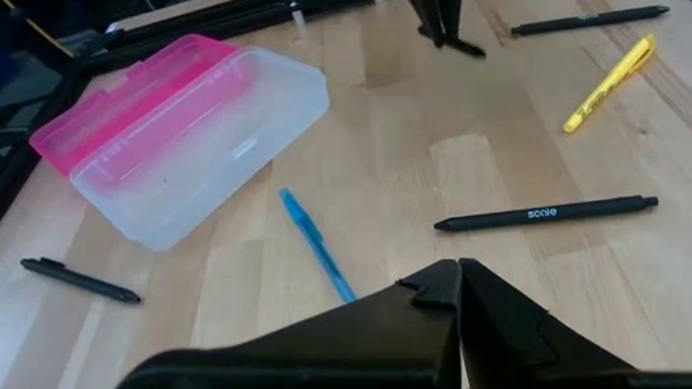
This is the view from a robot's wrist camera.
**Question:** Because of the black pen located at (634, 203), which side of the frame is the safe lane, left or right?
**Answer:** left

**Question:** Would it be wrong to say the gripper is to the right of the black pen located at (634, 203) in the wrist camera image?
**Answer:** yes

